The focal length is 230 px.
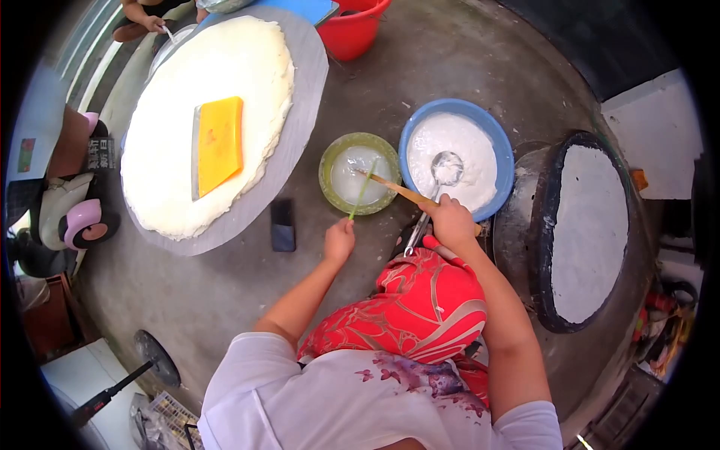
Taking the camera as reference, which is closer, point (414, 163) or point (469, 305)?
point (469, 305)

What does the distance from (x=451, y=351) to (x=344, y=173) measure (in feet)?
1.772

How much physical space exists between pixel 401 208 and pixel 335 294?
33.1 centimetres

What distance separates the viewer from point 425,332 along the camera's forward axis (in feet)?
0.809

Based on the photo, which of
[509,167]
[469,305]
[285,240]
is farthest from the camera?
[285,240]

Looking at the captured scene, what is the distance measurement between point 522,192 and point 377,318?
1.671 ft

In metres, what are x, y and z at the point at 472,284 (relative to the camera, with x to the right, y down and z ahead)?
(0.144, 0.091, 0.256)

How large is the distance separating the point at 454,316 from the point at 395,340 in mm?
90

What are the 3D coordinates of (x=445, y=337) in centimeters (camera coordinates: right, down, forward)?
(10.4, 14.9, 23.3)

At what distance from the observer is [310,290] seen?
40.1 centimetres

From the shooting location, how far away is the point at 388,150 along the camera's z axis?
62.5 centimetres

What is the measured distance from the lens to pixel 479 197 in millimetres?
619

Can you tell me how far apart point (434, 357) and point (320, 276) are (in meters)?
0.258

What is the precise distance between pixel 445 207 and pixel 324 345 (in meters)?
0.341

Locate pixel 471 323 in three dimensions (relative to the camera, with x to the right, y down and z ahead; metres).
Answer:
(0.135, 0.133, 0.231)

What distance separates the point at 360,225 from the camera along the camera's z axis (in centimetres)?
67.8

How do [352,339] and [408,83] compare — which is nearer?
[352,339]

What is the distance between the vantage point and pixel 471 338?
0.236m

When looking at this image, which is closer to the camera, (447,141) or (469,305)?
(469,305)

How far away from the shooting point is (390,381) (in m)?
0.205

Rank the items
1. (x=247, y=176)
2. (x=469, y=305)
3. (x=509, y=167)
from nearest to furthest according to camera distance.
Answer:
1. (x=469, y=305)
2. (x=247, y=176)
3. (x=509, y=167)

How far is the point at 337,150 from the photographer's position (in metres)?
0.627

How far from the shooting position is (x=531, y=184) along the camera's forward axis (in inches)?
18.89
